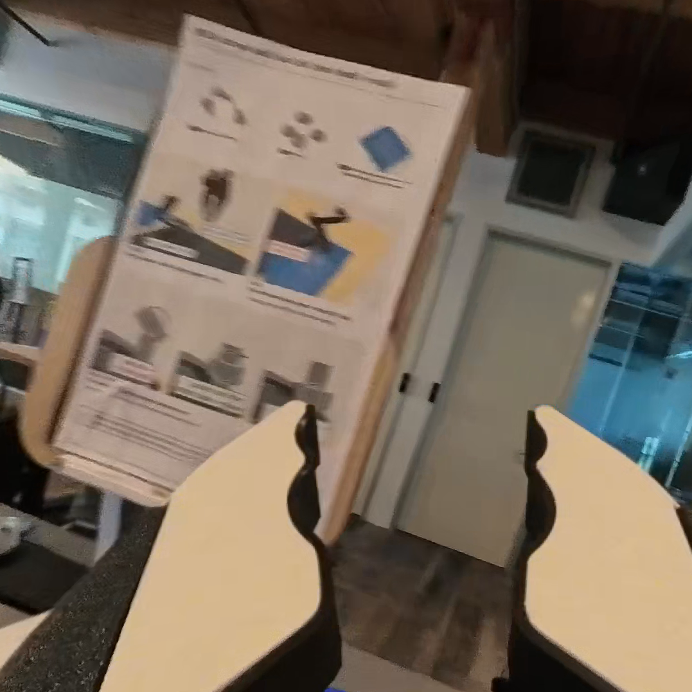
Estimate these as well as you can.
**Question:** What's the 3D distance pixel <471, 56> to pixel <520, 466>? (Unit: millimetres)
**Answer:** Approximately 2531 millimetres.

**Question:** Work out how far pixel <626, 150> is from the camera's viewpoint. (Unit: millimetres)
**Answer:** 3686 millimetres from the camera.

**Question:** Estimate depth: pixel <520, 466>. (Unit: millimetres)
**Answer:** About 3644 millimetres from the camera.

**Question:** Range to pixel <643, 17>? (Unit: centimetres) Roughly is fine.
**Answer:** It's about 307 centimetres away.

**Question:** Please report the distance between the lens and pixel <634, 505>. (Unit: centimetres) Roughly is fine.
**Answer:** Pixel <634, 505> sits about 8 centimetres away.

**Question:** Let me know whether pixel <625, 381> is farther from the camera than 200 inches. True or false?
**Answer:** false

